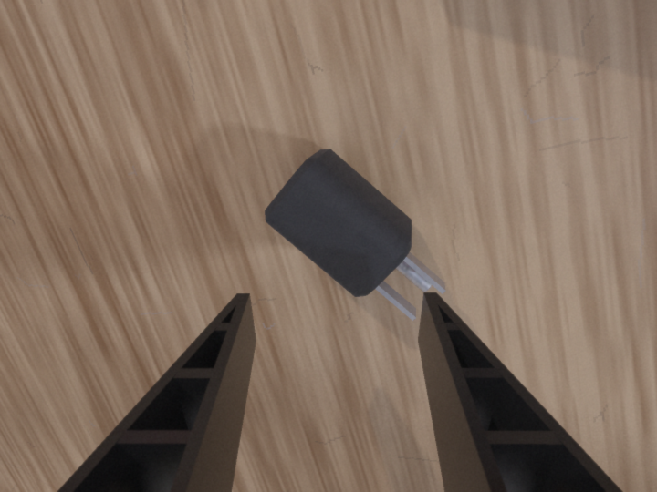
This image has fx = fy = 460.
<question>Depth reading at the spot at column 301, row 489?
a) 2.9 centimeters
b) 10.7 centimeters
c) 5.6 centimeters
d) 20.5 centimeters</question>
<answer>d) 20.5 centimeters</answer>
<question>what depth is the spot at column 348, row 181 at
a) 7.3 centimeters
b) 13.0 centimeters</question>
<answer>b) 13.0 centimeters</answer>
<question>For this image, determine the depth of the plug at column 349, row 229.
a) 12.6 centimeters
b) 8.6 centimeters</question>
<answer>a) 12.6 centimeters</answer>
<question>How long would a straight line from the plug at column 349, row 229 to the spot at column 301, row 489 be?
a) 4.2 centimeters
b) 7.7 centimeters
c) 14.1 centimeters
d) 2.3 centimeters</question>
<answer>c) 14.1 centimeters</answer>
